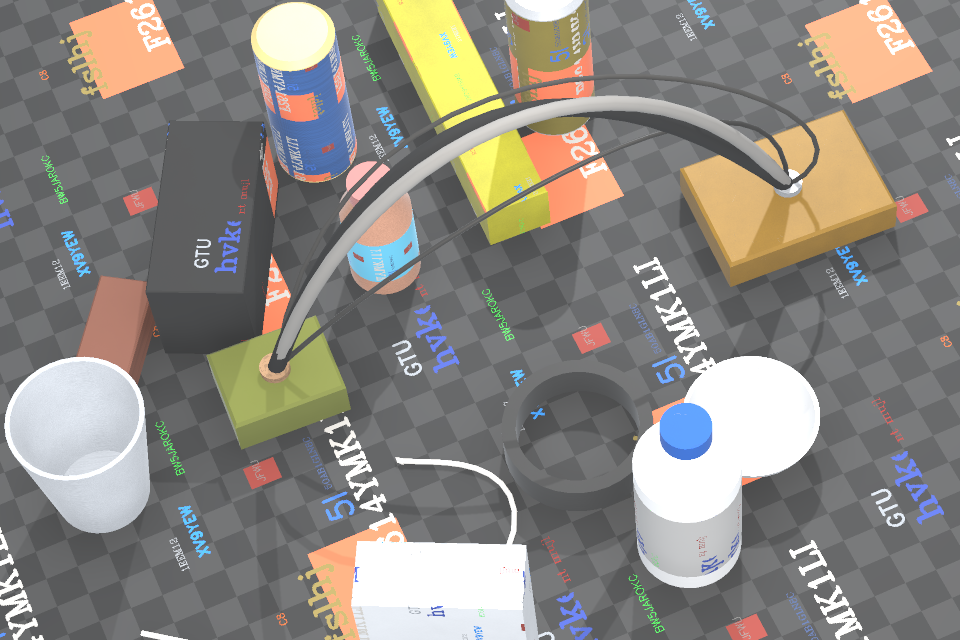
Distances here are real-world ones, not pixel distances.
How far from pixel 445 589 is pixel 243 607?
242mm

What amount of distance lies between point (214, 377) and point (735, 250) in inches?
13.28

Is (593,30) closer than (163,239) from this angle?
No

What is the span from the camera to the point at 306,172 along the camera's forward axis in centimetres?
194.2

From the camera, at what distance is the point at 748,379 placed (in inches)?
72.41

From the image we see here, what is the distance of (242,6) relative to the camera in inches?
80.13

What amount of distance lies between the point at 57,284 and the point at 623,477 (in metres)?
0.402

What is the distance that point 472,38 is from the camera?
6.585 feet

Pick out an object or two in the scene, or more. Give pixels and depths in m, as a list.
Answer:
- bottle [382, 238]: 1.852 m

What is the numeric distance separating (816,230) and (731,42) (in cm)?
17.8

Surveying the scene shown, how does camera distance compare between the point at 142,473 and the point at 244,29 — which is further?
the point at 244,29

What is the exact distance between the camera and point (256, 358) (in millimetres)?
1854

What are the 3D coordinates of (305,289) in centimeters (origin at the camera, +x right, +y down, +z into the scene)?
(-10.4, -1.8, 176.2)

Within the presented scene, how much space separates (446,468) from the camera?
6.034 ft

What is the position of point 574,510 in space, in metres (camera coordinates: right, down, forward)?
(0.058, 0.116, 1.817)

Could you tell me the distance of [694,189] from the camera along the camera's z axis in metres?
1.898

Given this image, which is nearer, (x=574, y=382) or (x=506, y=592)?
(x=506, y=592)

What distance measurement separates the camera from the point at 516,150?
191.1 cm
